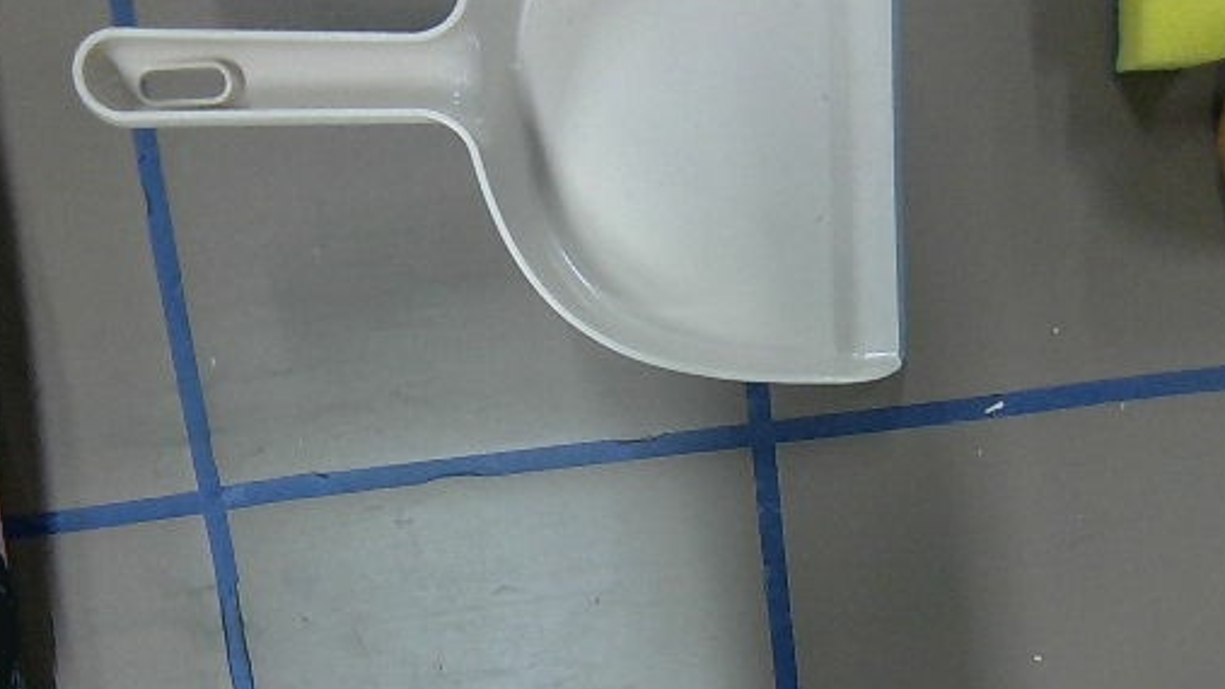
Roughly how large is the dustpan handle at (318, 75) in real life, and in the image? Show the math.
Actual size ≈ 13.2 cm
Edges: (76, 78), (477, 74)
Size in the image = √((477 - 76)² + (78 - 74)²) = 401 px
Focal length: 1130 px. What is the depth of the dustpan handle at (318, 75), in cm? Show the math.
Depth = focal length × actual size / size in the image = 1130 × 13.2 / 401 = 37.2 cm
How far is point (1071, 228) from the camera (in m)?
0.46
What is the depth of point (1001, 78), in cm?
45.5
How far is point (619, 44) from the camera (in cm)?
45.4
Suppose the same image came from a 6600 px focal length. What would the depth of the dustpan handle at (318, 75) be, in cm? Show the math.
Depth = focal length × actual size / size in the image = 6600 × 13.2 / 401 = 217.3 cm
